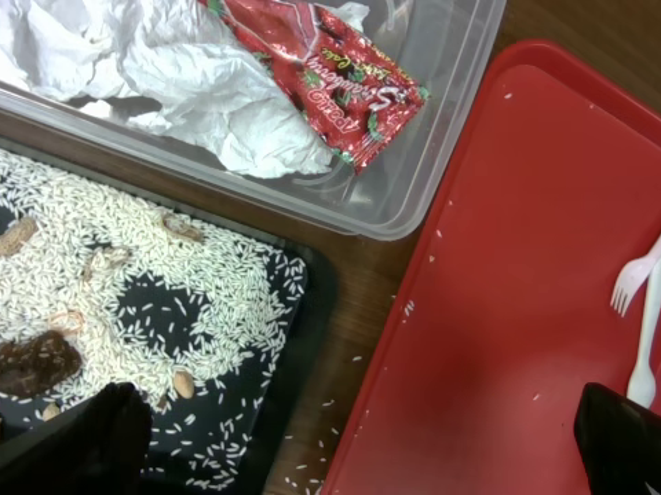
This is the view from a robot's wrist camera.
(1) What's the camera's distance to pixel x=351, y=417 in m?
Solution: About 0.320 m
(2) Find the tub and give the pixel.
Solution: x=452, y=125
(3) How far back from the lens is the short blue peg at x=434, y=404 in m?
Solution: Not visible
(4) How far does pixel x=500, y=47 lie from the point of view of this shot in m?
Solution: About 0.319 m
